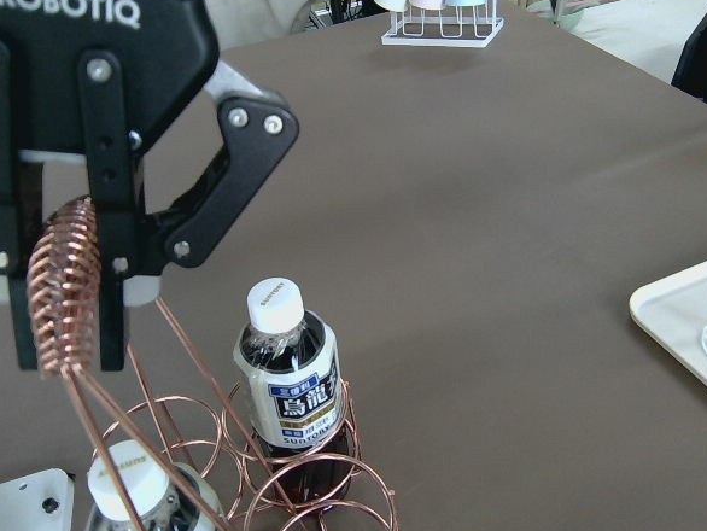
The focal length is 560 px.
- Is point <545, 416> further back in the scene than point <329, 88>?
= nope
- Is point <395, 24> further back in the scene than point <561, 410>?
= yep
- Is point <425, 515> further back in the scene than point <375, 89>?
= nope
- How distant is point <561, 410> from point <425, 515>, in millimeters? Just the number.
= 148
